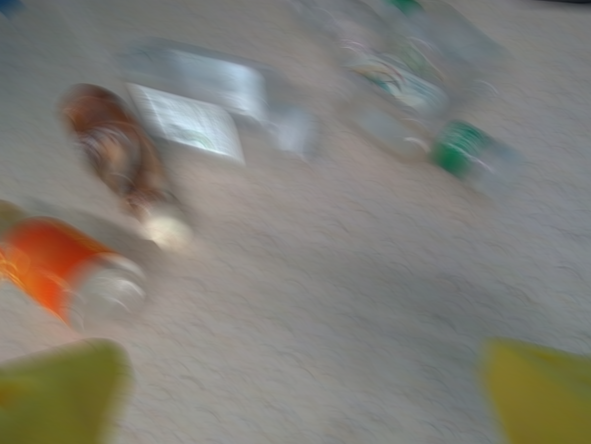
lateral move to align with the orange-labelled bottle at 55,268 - left 16.1 cm
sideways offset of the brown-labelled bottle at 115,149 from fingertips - left 15.4 cm
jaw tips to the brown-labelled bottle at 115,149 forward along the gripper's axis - 22.9 cm
